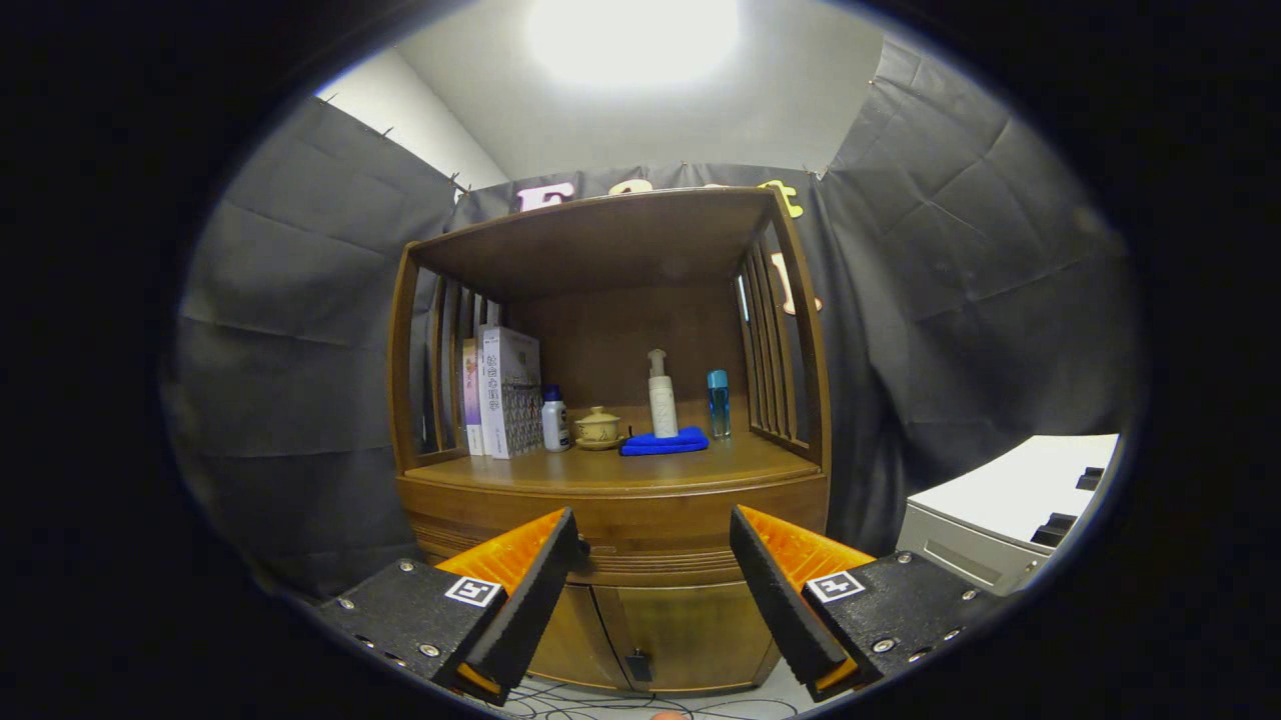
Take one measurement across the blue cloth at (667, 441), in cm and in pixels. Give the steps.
Physical size ≈ 13.6 cm
Edge pixels: (619, 449), (705, 436)
Size in pixels = √((705 - 619)² + (449 - 436)²) = 87 px
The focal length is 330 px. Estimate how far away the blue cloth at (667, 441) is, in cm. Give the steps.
Depth = focal length × physical size / size in pixels = 330 × 13.6 / 87 = 51.6 cm
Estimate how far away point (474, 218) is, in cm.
125.1
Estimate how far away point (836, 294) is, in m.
1.061
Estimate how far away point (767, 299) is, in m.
0.466
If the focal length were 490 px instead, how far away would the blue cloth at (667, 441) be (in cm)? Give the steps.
Depth = focal length × physical size / size in pixels = 490 × 13.6 / 87 = 76.6 cm
